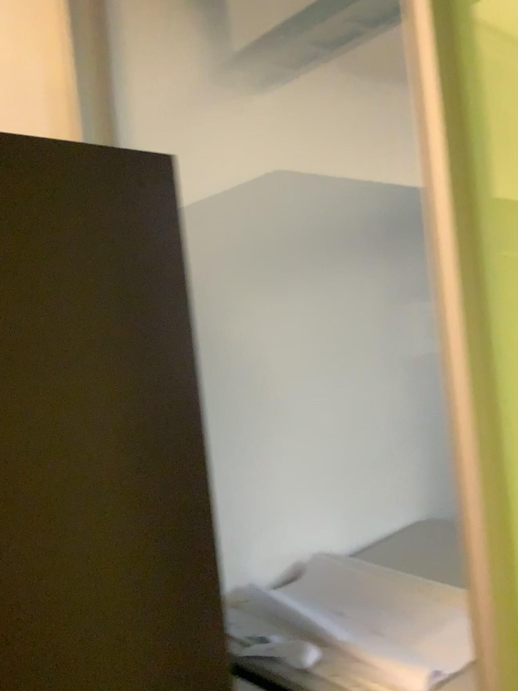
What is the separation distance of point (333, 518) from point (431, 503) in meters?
0.45

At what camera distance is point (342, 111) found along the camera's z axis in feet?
7.50

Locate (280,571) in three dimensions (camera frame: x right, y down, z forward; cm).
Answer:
(7, 72, 201)

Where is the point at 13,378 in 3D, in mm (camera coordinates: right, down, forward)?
(-357, 48, 914)

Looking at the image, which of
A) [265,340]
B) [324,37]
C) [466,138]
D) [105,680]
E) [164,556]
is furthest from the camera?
[324,37]

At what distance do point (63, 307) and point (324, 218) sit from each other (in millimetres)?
1437

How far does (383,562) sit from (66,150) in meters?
1.68

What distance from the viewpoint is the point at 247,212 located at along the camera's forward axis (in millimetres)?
2011

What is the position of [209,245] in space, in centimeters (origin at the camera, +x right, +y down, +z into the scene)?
(-15, -30, 189)

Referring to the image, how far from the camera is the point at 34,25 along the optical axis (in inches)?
61.8

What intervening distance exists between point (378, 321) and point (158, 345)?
4.89 feet

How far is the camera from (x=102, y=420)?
39.6 inches

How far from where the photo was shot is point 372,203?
2416 millimetres

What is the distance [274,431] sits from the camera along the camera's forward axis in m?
2.03

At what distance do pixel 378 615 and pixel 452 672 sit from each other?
13.2 inches

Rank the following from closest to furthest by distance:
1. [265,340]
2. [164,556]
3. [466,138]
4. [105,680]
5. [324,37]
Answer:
1. [466,138]
2. [105,680]
3. [164,556]
4. [265,340]
5. [324,37]

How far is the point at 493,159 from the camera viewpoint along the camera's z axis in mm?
879

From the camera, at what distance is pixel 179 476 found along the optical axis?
1.08 metres

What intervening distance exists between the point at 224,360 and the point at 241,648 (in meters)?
0.79

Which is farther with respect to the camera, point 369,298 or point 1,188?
point 369,298

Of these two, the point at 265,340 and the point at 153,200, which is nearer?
the point at 153,200

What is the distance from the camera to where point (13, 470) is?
91 cm

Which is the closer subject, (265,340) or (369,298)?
(265,340)
